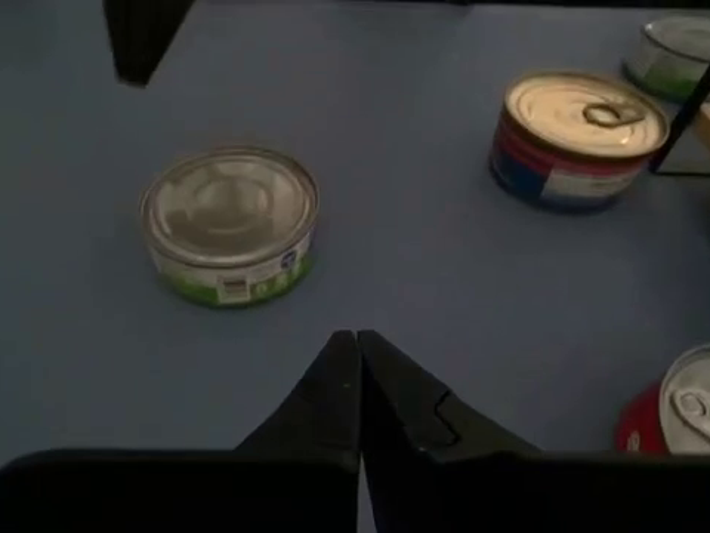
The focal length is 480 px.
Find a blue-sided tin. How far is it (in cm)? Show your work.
Location: (580, 133)
Opposite edges: (499, 121), (645, 162)
Span in pixels = √((645 − 499)² + (162 − 121)²) = 152 px
True span ≈ 7.7 cm
Depth = focal length × true span / span in pixels = 480 × 7.7 / 152 = 24.3 cm
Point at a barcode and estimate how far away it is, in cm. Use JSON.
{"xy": [232, 287], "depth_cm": 21.8}
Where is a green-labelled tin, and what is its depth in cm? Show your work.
Location: (230, 208)
Opposite edges: (142, 226), (314, 226)
Span in pixels = 314 − 142 = 172 px
True span ≈ 8.0 cm
Depth = focal length × true span / span in pixels = 480 × 8.0 / 172 = 22.3 cm
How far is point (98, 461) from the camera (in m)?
0.034
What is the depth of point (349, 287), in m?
0.237
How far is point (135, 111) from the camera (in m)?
0.335
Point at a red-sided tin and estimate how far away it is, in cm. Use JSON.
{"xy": [706, 412], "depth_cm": 16.6}
